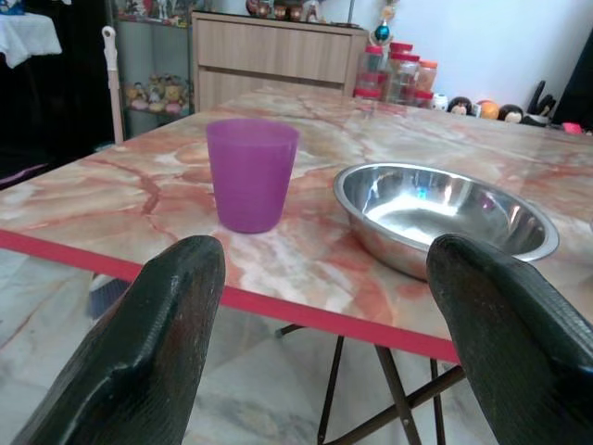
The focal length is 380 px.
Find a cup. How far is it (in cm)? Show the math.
Position in the image: (252, 172)
Edges: (211, 176), (290, 176)
Size in pixels = 290 - 211 = 79 px
True size ≈ 6.2 cm
Depth = focal length · true size / size in pixels = 380 · 6.2 / 79 = 29.8 cm
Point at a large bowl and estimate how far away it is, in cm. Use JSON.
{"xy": [445, 213], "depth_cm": 35.3}
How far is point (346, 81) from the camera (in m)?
1.303
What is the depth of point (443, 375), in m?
0.595
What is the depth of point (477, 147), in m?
0.671
